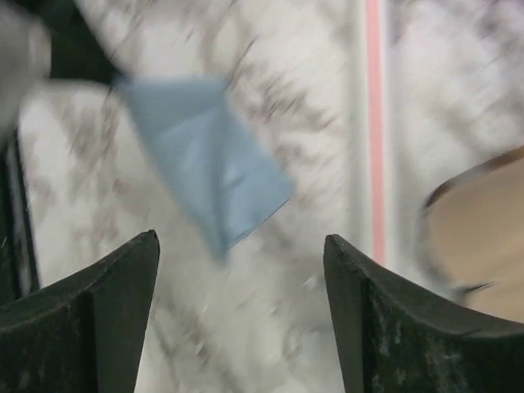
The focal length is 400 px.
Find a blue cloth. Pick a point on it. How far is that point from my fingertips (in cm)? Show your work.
Where the fingertips would meet: pixel (239, 244), depth ≈ 14.9 cm
Blue cloth: pixel (216, 170), depth ≈ 26.1 cm
Forward = object depth - fingertip depth = 26.1 - 14.9 = 11.2 cm
Right of the fingertips ≈ -1.9 cm
Down from the fingertips ≈ -3.3 cm
Total distance = √(forward² + right² + down²) = √(11.2² + (-1.9)² + (-3.3)²) = 11.8 cm
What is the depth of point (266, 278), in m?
0.240
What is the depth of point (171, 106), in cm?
24.1
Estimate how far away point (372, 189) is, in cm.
21.4
